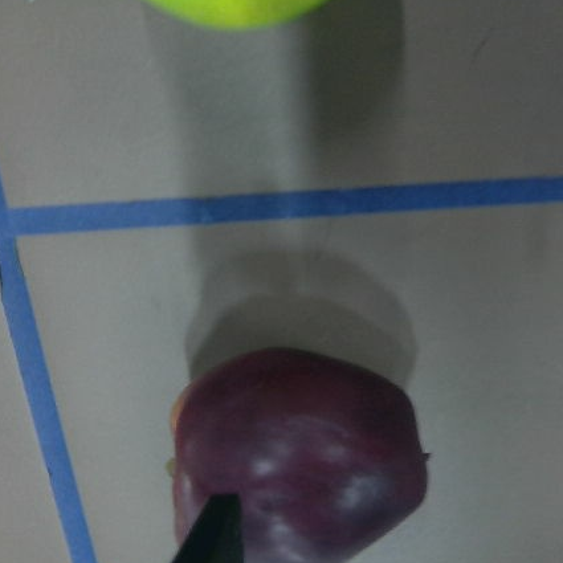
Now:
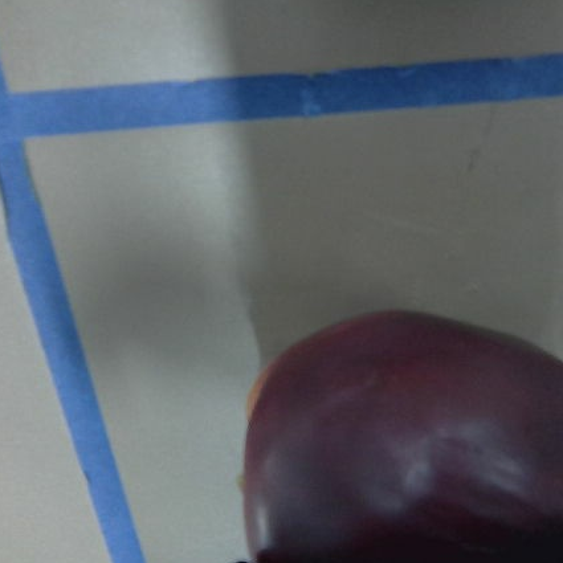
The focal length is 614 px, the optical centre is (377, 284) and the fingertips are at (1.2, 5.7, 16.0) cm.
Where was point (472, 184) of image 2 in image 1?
[319, 269]
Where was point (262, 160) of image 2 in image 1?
[175, 252]
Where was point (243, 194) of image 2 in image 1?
[161, 274]
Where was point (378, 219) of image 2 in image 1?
[255, 291]
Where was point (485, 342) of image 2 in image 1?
[334, 364]
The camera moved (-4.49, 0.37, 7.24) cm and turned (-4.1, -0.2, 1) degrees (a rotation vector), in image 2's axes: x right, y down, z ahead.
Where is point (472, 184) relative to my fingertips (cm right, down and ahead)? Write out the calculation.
Same point in image 1: (319, 269)
Lens distortion: small
Corrected for the turn = (319, 269) rotated by (4.1, 0.2, -1) degrees = (320, 226)
Disparity in x = 320 - 472 = -152 px
Pixels from centre = 320 - 377 = -57 px
Depth = (focal length * move right - pixels from centre * move ahead) / disparity = (614 * (-4.49) - (-57) * 7.24) / (-152) = (-2756.86 - (-412.68)) / (-152) = -2344.18 / (-152) = 15.4 cm
Right of the camera = (x - centre x) * depth / focal length = (472 - 377) * 15.4 / 614 = 2.4 cm
Down from the camera = (y - centre y) * depth / focal length = (184 - 284) * 15.4 / 614 = -2.5 cm
Offset = (right, down, depth) - fingertips = (2.4, -2.5, 15.4) - (1.2, 5.7, 16.0) = (1.2, -8.2, -0.6) cm
If I closed now, would that point be between the fingertips? no
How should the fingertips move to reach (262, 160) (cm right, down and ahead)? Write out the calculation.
Same point in image 1: (175, 252)
Lens distortion: small
Corrected for the turn = (175, 252) rotated by (4.1, 0.2, -1) degrees = (175, 211)
Disparity in x = 175 - 262 = -87 px
Pixels from centre = 175 - 377 = -202 px
Depth = (focal length * move right - pixels from centre * move ahead) / disparity = (614 * (-4.49) - (-202) * 7.24) / (-87) = (-2756.86 - (-1462.48)) / (-87) = -1294.38 / (-87) = 14.9 cm
Right of the camera = (x - centre x) * depth / focal length = (262 - 377) * 14.9 / 614 = -2.8 cm
Down from the camera = (y - centre y) * depth / focal length = (160 - 284) * 14.9 / 614 = -3.0 cm
Offset = (right, down, depth) - fingertips = (-2.8, -3.0, 14.9) - (1.2, 5.7, 16.0) = (-4.0, -8.7, -1.1) cm
If I closed now, would that point be between the fingertips? no
